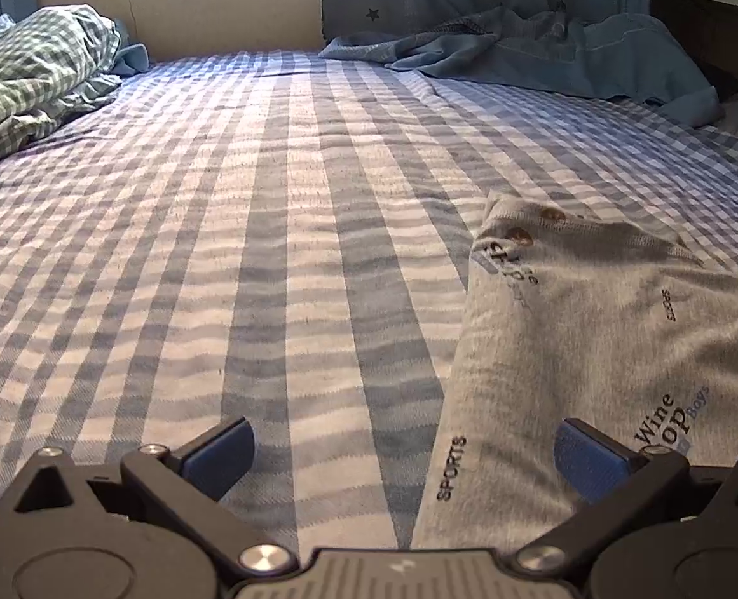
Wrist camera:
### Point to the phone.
I can't answer that: there isn't a phone in the photo.

### Point to a blue checked bed sheet.
(208,261)

